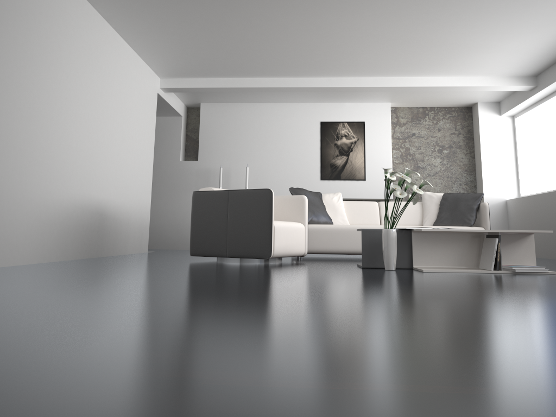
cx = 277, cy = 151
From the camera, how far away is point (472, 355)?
103cm

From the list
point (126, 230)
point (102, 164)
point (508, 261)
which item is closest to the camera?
point (508, 261)

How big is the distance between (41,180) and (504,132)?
6.96 metres

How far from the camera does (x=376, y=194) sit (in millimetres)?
7852

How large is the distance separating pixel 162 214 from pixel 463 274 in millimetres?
5676

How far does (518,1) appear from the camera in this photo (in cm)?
459

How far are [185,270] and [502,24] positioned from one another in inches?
163

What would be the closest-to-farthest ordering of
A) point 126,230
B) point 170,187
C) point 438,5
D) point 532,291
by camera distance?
point 532,291 < point 438,5 < point 126,230 < point 170,187

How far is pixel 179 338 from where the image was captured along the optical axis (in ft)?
3.79

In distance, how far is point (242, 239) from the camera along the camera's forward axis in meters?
4.25

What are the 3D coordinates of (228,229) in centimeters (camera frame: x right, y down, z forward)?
(-45, 71, 435)

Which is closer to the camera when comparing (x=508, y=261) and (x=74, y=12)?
(x=508, y=261)

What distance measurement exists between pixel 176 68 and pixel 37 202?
320 centimetres

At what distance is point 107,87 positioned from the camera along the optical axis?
5.18 meters

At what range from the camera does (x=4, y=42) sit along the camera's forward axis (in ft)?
11.2

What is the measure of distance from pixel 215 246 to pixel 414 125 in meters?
5.08

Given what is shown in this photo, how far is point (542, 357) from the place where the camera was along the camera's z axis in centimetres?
102

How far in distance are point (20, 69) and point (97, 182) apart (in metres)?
1.63

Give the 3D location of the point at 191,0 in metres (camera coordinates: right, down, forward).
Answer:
(-0.85, -1.47, 4.67)

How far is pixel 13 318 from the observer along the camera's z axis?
139 cm

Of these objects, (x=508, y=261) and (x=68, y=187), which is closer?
(x=508, y=261)

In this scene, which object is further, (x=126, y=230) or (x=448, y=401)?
(x=126, y=230)

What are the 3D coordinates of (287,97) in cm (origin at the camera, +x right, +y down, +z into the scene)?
(16, -89, 789)
